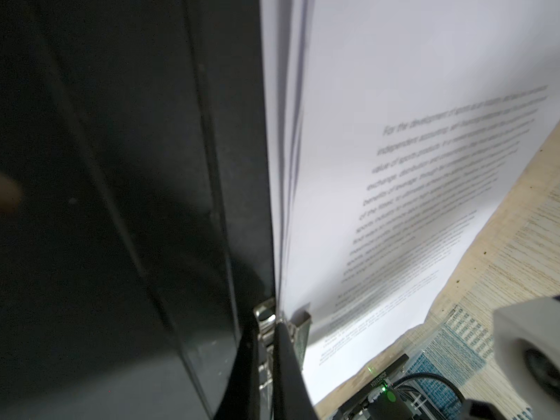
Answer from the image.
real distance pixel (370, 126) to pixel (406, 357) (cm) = 57
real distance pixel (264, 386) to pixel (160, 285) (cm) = 4
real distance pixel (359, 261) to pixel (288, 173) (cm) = 7
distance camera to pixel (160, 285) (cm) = 6
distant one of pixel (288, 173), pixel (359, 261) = pixel (359, 261)
